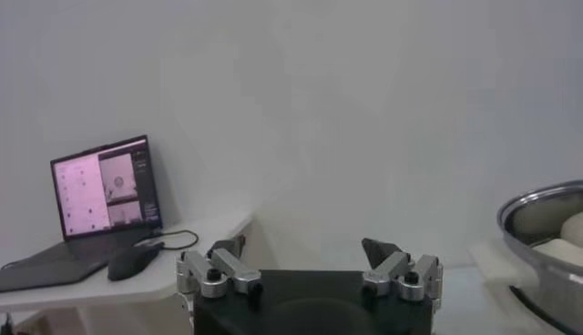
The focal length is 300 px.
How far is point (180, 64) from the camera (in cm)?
77.7
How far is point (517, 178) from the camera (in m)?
0.62
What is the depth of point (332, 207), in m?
0.72
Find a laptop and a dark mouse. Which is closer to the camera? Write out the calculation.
Laptop: pixel (104, 176), depth ≈ 84.1 cm
Dark mouse: pixel (132, 259), depth ≈ 53.9 cm
Depths: 53.9 < 84.1
Closer: dark mouse
